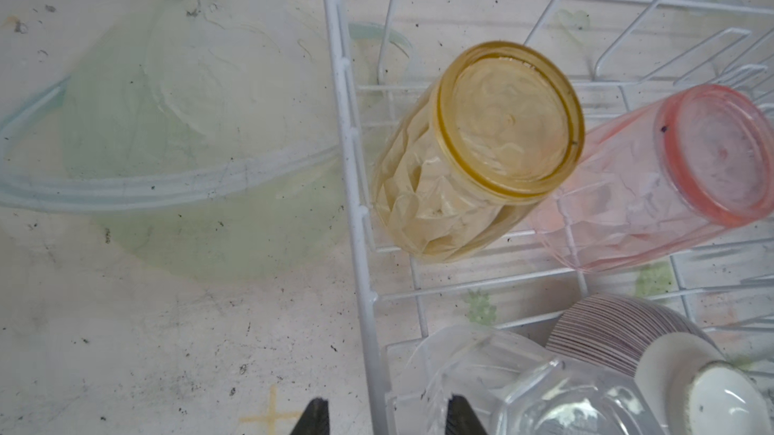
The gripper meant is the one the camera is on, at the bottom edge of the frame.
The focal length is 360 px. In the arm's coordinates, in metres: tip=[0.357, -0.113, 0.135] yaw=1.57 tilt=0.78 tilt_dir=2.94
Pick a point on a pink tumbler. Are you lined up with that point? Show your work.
Pink tumbler: pixel (679, 174)
Spot straight below the gripper: (380, 417)
Error right in the image ≈ 0.128 m
Error up in the image ≈ 0.081 m
Image right, in the arm's axes = (cos(yaw), sin(yaw)) = (cos(1.57), sin(1.57)) = (0.001, 1.000)
Image up, in the arm's axes = (-sin(yaw), cos(yaw)) = (-1.000, 0.001)
Move = error right × image right + error up × image up = 0.128 × (0.001, 1.000) + 0.081 × (-1.000, 0.001) = (-0.081, 0.128) m
Goal = tip + move = (0.357, -0.113) + (-0.081, 0.128) = (0.276, 0.015) m
Length of the move = √((-0.081)² + 0.128²) = 0.151 m
Lined up (within 0.02 m)? 0.151 ≥ 0.02, so no
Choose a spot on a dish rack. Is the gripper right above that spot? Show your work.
Dish rack: pixel (767, 287)
Spot straight below the gripper: (380, 417)
Error right in the image ≈ 0.350 m
Error up in the image ≈ 0.054 m
Image right, in the arm's axes = (cos(yaw), sin(yaw)) = (cos(1.57), sin(1.57)) = (0.001, 1.000)
Image up, in the arm's axes = (-sin(yaw), cos(yaw)) = (-1.000, 0.001)
Move = error right × image right + error up × image up = 0.350 × (0.001, 1.000) + 0.054 × (-1.000, 0.001) = (-0.054, 0.350) m
Goal = tip + move = (0.357, -0.113) + (-0.054, 0.350) = (0.303, 0.237) m
Length of the move = √((-0.054)² + 0.350²) = 0.354 m
Lined up (within 0.02 m)? 0.354 ≥ 0.02, so no
